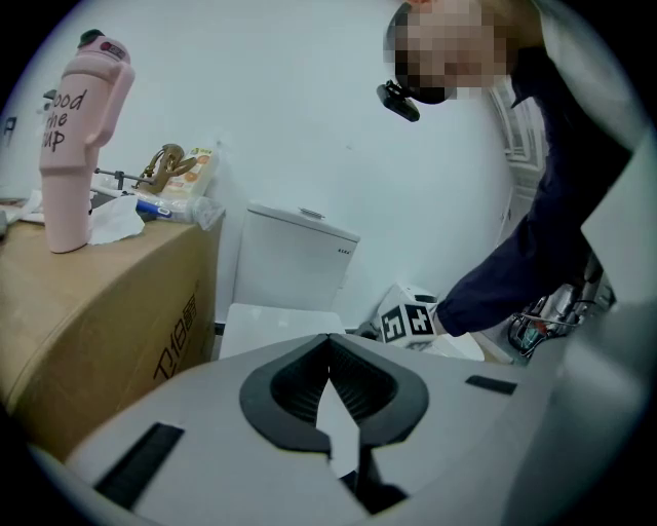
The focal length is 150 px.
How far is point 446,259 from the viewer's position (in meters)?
1.095

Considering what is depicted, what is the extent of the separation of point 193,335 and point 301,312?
1.085ft

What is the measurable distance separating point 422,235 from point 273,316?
3.088ft

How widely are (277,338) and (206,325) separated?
35.1cm

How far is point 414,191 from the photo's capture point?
74.4 centimetres

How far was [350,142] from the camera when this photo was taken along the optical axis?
1.797ft

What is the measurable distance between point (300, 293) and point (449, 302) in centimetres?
40.9

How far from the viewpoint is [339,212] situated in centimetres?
65.1

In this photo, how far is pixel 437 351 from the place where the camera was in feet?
1.894

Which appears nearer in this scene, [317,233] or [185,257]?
[185,257]

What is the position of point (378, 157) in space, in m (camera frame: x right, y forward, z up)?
(0.226, 0.611, 0.480)

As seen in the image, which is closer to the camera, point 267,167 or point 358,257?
point 267,167

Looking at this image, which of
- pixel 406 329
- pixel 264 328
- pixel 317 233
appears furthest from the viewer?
pixel 317 233

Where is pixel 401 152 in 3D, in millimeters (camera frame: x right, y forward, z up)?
(365, 636, 550)

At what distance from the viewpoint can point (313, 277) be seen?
0.494m

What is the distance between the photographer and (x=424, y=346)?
0.672 feet

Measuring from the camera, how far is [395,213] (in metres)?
0.754

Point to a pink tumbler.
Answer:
(79, 135)
